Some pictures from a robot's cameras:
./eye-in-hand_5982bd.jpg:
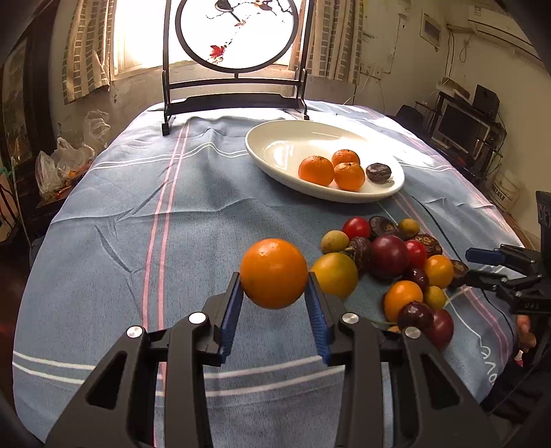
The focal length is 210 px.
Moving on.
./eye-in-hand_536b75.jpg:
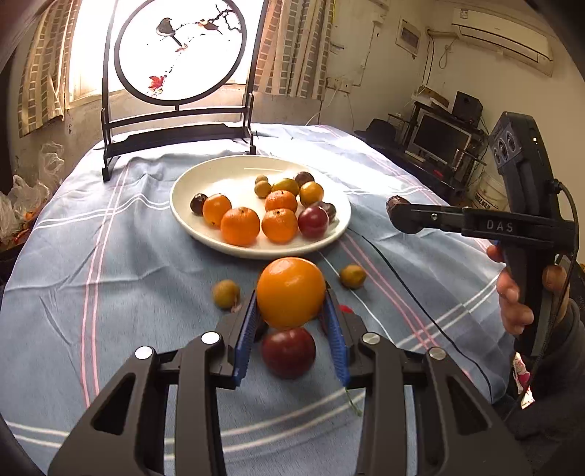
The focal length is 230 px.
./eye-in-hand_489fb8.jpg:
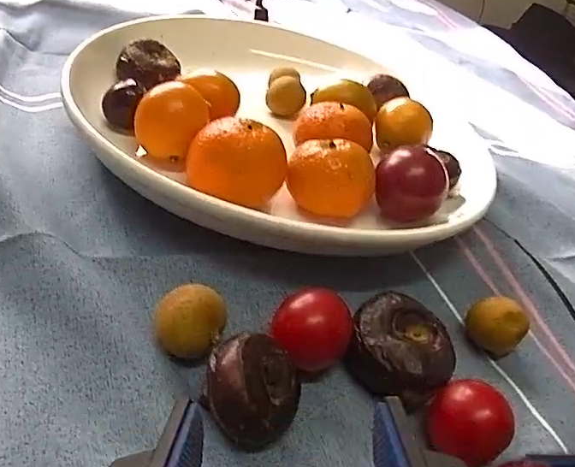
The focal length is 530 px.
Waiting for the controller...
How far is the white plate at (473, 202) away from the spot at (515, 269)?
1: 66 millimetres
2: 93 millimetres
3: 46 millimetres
3
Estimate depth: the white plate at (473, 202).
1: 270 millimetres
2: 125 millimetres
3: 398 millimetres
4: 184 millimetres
1
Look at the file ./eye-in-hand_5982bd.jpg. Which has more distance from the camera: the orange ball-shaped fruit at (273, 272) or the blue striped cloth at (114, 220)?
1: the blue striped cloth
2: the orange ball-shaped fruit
1
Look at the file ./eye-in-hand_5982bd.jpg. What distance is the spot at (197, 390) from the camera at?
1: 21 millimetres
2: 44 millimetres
2
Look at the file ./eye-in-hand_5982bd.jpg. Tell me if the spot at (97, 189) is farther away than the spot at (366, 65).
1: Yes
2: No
2
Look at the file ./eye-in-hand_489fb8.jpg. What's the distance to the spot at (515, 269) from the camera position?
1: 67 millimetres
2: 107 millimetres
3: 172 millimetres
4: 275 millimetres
4
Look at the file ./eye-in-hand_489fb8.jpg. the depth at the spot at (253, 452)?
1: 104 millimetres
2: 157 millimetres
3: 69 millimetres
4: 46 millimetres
2
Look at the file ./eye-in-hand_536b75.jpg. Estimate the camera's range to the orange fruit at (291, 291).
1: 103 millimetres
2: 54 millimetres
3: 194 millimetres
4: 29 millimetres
1
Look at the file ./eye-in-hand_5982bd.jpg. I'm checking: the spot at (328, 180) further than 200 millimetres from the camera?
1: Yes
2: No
1
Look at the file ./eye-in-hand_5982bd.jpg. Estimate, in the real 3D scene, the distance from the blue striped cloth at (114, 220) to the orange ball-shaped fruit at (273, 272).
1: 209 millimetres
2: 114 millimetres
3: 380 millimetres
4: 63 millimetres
1
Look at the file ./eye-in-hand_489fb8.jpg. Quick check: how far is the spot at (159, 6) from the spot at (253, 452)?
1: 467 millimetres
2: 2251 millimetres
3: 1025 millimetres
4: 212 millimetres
1
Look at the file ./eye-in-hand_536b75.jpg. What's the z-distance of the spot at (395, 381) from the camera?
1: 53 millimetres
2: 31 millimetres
1
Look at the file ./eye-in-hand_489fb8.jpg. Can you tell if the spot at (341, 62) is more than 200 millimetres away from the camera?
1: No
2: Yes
2
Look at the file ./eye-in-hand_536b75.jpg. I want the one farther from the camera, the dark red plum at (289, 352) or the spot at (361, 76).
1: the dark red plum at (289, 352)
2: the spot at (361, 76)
2
